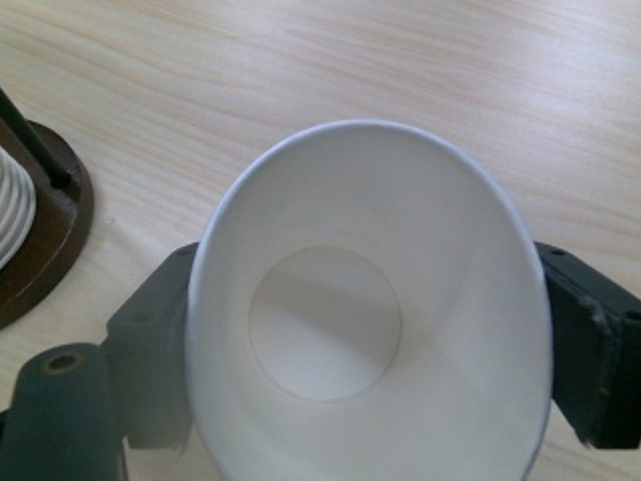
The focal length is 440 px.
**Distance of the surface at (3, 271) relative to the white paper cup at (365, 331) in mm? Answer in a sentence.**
The distance is about 135 millimetres.

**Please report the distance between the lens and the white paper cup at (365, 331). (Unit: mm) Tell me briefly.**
Estimated at 140 millimetres.

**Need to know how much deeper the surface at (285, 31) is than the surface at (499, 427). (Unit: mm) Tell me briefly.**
Roughly 161 millimetres.

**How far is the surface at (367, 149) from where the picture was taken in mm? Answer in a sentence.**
It's roughly 88 millimetres from the lens.

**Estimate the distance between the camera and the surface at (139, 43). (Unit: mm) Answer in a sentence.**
I'd say 238 millimetres.

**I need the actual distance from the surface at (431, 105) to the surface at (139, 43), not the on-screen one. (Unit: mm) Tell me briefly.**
Close to 161 millimetres.

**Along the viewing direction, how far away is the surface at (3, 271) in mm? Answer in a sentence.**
The depth is 162 millimetres.

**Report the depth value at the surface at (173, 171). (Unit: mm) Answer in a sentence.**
The camera is 197 millimetres from the surface at (173, 171).

